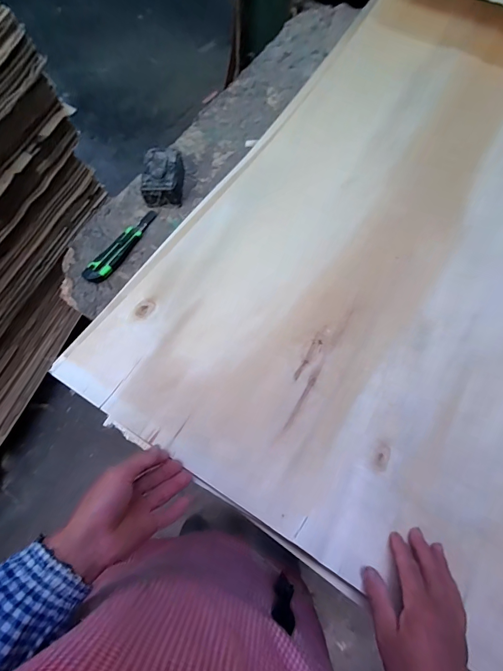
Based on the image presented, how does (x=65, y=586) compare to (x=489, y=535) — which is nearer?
(x=65, y=586)

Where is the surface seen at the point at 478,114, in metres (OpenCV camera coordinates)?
(0.457, -0.446, 0.722)

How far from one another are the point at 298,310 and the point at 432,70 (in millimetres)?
636

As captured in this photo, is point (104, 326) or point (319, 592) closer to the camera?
point (104, 326)

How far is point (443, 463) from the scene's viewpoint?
1.609 ft

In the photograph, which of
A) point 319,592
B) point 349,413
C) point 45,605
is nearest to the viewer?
point 45,605

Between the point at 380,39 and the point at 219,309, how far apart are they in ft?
2.481

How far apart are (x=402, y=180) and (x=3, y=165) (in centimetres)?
88.7

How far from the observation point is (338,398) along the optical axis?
51.1 cm

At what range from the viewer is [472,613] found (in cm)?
42.0

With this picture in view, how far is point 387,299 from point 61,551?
1.773ft

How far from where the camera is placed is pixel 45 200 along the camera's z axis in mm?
994

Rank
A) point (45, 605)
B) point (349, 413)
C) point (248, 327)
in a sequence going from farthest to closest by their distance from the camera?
point (248, 327)
point (349, 413)
point (45, 605)

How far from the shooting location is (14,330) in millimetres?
1073

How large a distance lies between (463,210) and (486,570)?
0.558m

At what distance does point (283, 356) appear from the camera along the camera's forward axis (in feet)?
1.751

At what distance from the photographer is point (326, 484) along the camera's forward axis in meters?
0.454

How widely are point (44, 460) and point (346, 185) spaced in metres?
1.328

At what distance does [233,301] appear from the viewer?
57.6 centimetres

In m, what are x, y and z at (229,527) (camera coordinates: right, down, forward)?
(-0.071, 0.626, 1.169)

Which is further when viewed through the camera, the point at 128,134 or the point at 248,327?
the point at 128,134

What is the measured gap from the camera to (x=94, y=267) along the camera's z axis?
2.256 feet

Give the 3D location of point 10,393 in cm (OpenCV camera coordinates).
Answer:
(-75.5, 18.2, 112.2)
